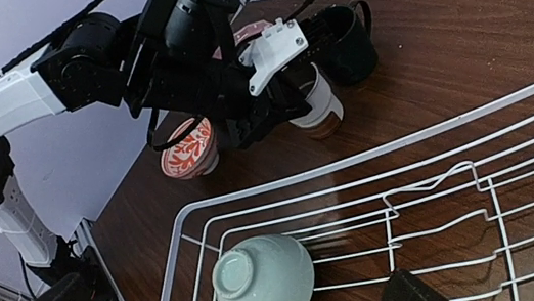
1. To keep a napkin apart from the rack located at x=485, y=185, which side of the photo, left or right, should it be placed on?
left
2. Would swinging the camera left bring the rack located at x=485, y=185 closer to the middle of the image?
no
